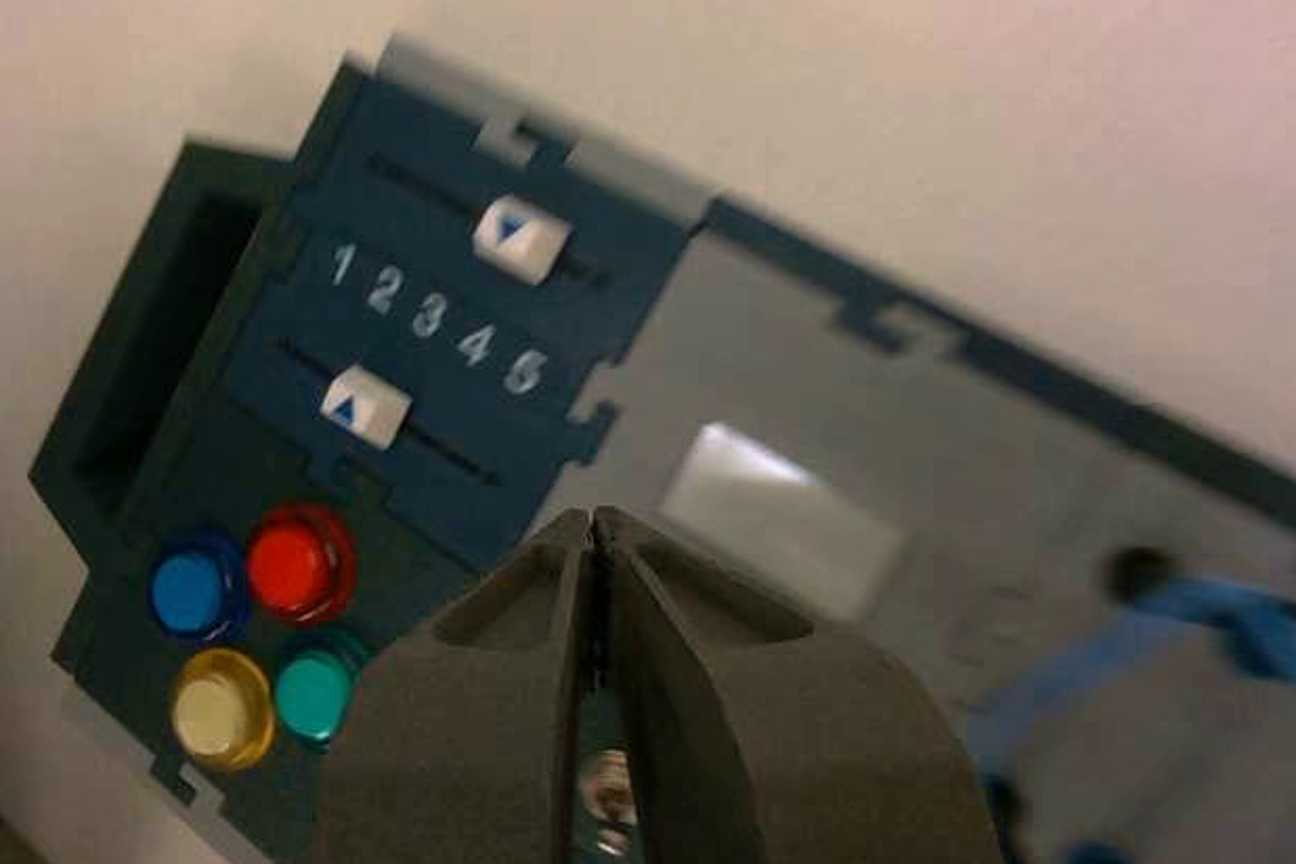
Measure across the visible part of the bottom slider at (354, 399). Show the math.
Real size ≈ 2.0 cm
Endpoints: (330, 385), (399, 426)
Size in pixels = sqrt((399 - 330)^2 + (426 - 385)^2) = 80 px
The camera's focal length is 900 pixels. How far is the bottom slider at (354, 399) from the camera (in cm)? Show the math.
Depth = focal length * real size / size in pixels = 900 * 2.0 / 80 = 22.5 cm
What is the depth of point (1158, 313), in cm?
25.0
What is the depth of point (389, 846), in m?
0.069
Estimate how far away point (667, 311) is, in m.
0.210
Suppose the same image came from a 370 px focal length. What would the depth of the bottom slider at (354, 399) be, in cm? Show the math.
Depth = focal length * real size / size in pixels = 370 * 2.0 / 80 = 9.2 cm
